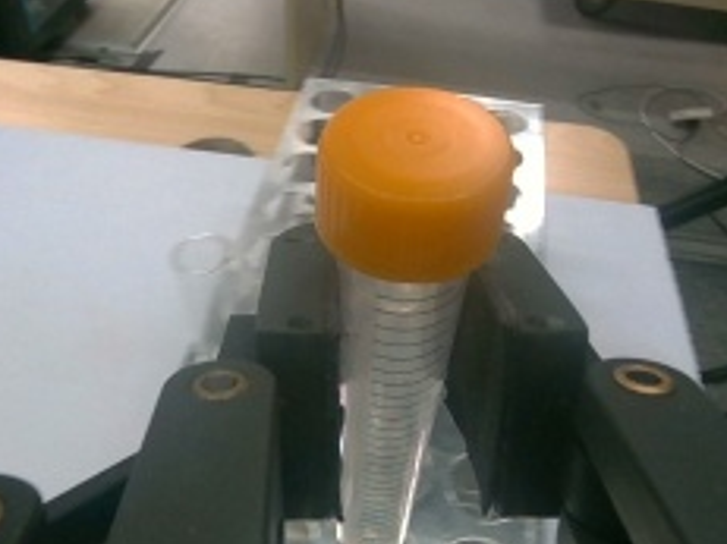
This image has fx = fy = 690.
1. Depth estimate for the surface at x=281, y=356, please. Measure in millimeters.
77 millimeters, roughly.
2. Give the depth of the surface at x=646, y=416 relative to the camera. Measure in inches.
Roughly 2.7 inches.
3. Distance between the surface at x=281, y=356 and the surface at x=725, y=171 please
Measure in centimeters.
About 174.0 centimeters apart.
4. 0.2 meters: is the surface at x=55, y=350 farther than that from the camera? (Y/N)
Y
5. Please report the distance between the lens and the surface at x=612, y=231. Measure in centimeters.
The depth is 35.7 centimeters.
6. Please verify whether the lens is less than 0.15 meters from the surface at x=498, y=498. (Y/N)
Y
